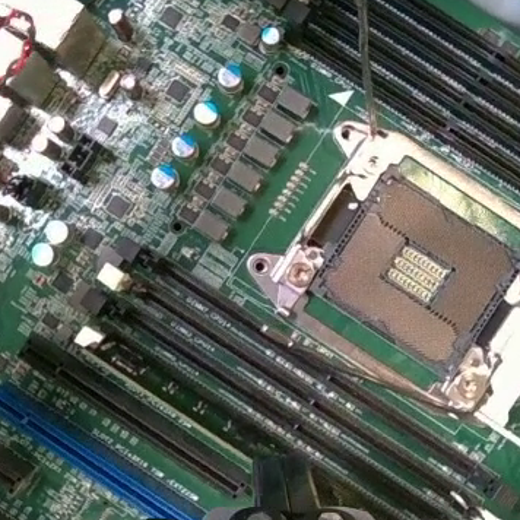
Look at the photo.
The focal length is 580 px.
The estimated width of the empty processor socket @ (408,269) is 5.8 centimeters.
